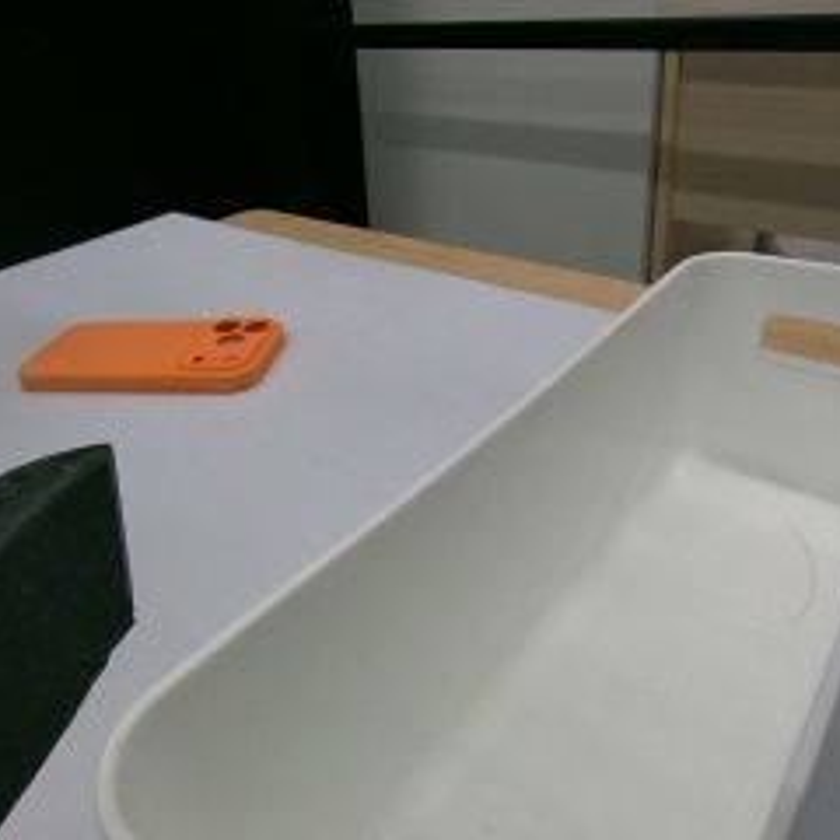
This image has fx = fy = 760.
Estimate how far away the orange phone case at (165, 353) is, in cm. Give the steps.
Physical size ≈ 15.2 cm
Edge pixels: (36, 353), (278, 353)
Size in the image = 278 - 36 = 242 px
Distance = focal length × physical size / size in the image = 760 × 15.2 / 242 = 47.7 cm
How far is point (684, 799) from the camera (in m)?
0.20
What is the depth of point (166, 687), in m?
0.14
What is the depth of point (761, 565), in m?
0.28
